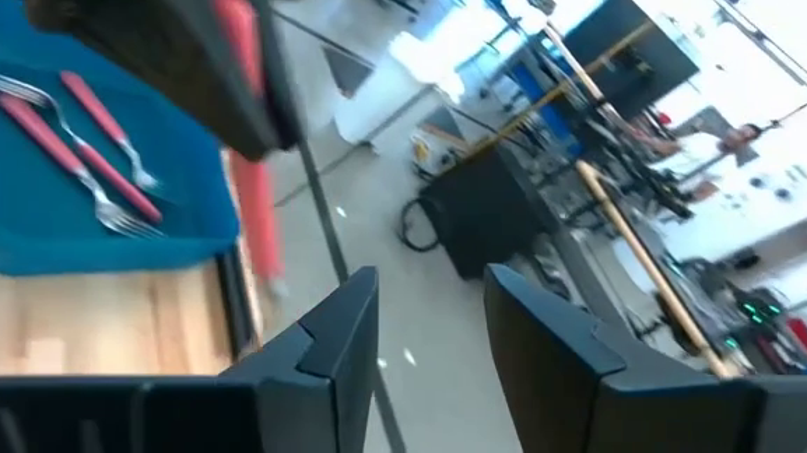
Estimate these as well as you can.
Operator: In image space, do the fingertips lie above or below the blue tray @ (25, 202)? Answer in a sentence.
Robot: The fingertips appear below the blue tray @ (25, 202) in the image.
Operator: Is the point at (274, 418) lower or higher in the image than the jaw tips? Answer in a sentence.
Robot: The point at (274, 418) is lower in the image.
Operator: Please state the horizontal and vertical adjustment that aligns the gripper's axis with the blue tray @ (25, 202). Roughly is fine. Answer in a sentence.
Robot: To center the blue tray @ (25, 202) on the tool axis, the gripper moves 13 inches left and 3 inches down.
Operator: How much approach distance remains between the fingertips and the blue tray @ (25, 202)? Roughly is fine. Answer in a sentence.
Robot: The approach depth from the fingertips to the blue tray @ (25, 202) is about 10 inches.
